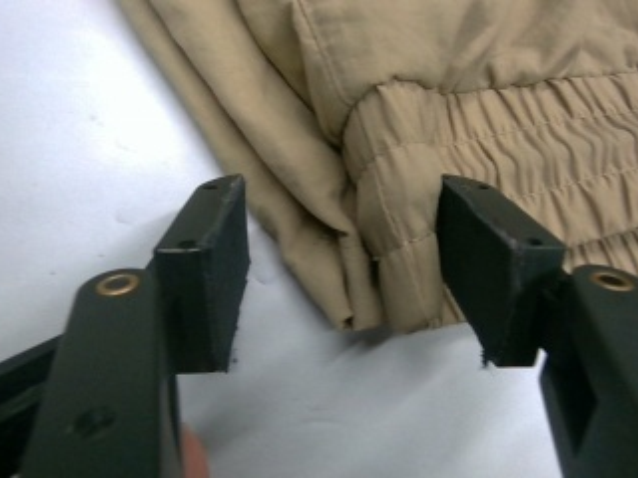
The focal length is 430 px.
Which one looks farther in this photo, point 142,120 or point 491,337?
point 142,120

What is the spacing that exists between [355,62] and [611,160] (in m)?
0.08

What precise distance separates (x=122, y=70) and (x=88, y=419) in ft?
0.34

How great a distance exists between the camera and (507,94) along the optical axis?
0.13 metres

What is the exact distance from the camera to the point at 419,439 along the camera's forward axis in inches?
3.87

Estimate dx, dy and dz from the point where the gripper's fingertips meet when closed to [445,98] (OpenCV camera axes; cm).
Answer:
(3.0, -3.5, 1.3)

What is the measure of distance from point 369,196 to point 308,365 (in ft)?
0.13

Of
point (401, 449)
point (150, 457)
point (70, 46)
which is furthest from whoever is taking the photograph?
point (70, 46)

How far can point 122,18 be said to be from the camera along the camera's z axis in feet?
0.42

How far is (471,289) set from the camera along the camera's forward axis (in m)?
0.08

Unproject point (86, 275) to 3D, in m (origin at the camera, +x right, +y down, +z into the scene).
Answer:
(-0.052, 0.008, 0.096)

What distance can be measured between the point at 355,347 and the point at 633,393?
0.201ft

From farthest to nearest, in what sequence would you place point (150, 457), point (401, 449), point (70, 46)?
point (70, 46) > point (401, 449) > point (150, 457)

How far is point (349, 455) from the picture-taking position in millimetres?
93

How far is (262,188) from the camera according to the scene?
0.10 metres

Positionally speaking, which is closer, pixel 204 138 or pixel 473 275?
pixel 473 275

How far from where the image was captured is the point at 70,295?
94 mm

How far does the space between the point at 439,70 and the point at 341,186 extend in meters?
0.04

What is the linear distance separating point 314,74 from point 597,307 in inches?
2.85

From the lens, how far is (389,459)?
0.10m

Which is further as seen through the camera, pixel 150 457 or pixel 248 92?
pixel 248 92

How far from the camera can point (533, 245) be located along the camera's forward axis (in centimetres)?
6.6

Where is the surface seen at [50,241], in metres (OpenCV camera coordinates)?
(-0.060, 0.001, 0.097)

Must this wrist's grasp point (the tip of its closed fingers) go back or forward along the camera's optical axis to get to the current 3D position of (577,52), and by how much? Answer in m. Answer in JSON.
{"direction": "forward", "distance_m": 0.030}

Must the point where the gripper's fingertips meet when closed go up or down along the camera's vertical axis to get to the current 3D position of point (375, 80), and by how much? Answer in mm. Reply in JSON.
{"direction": "up", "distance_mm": 31}

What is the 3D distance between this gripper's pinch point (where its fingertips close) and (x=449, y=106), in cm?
4.6

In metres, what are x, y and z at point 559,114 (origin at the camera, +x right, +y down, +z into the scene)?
(0.071, -0.037, 0.127)
